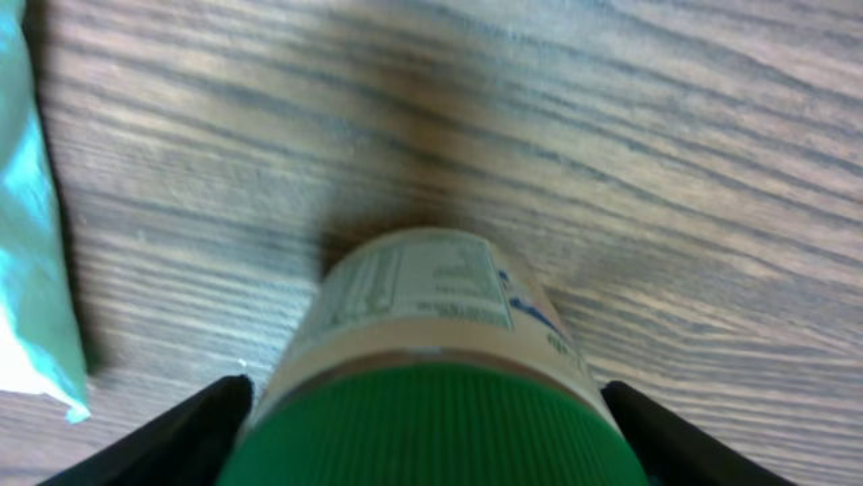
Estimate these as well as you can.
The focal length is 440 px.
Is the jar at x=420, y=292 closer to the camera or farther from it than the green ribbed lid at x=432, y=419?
farther

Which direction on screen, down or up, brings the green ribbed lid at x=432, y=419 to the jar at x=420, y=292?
up

